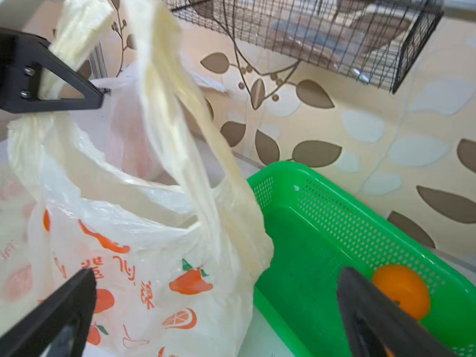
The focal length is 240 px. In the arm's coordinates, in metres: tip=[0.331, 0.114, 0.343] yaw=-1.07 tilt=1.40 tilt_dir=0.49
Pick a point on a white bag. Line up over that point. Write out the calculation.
White bag: at (175, 246)
Going straight down, the gripper lands: below the image
Error right in the image ≈ -0.027 m
Error up in the image ≈ 0.064 m
Image right, in the arm's axes = (cos(yaw), sin(yaw)) = (cos(-1.07), sin(-1.07)) = (0.480, -0.877)
Image up, in the arm's axes = (-sin(yaw), cos(yaw)) = (0.877, 0.480)
Move = error right × image right + error up × image up = -0.027 × (0.480, -0.877) + 0.064 × (0.877, 0.480) = (0.043, 0.054) m
New position = tip + move = (0.331, 0.114) + (0.043, 0.054) = (0.374, 0.168) m
Distance to move = √(0.043² + 0.054²) = 0.069 m
Already lined up (within 0.02 m)? 0.069 ≥ 0.02, so no
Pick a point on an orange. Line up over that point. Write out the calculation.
Orange: at (397, 281)
Going straight down, the gripper lands: below the image
Error right in the image ≈ 0.289 m
Error up in the image ≈ 0.134 m
Image right, in the arm's axes = (cos(yaw), sin(yaw)) = (cos(-1.07), sin(-1.07)) = (0.480, -0.877)
Image up, in the arm's axes = (-sin(yaw), cos(yaw)) = (0.877, 0.480)
Move = error right × image right + error up × image up = 0.289 × (0.480, -0.877) + 0.134 × (0.877, 0.480) = (0.256, -0.189) m
New position = tip + move = (0.331, 0.114) + (0.256, -0.189) = (0.587, -0.075) m
Distance to move = √(0.256² + (-0.189)²) = 0.318 m
Already lined up (within 0.02 m)? 0.318 ≥ 0.02, so no
